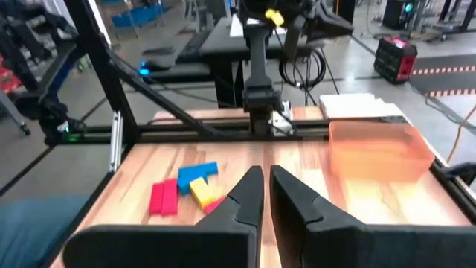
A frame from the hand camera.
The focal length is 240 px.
Euclidean distance to the red block seen at <171, 193> from fingertips (meters): 0.437
wrist-cam fingertip alignment to the yellow block seen at <204, 196> (meters; use signs: + is right and up): [-0.085, -0.222]
remaining stroke from fingertips to the yellow block seen at <204, 196> (meters): 0.304
